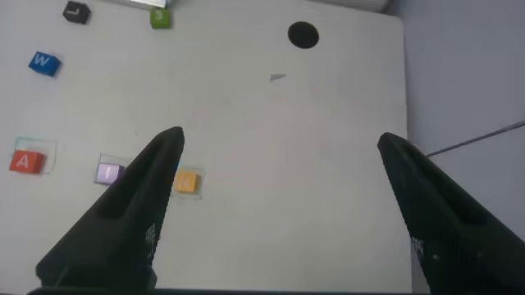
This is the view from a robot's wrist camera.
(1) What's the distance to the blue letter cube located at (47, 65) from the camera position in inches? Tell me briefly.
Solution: About 16.2 in from the camera.
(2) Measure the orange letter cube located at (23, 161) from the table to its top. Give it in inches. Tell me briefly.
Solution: It stands 0.7 in high.
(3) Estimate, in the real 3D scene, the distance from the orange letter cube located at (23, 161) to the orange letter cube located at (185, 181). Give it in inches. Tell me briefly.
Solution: Looks like 9.0 in.
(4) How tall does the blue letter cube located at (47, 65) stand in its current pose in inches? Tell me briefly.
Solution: I'd say 0.7 in.
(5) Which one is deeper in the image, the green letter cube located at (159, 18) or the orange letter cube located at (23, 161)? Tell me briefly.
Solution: The green letter cube is further.
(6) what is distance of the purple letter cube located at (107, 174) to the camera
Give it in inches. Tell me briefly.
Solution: It's roughly 15.0 in from the lens.
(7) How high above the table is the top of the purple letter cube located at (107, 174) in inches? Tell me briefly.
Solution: Its top is 0.6 in up.
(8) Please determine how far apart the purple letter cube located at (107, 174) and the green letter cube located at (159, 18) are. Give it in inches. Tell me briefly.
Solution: About 10.8 in apart.
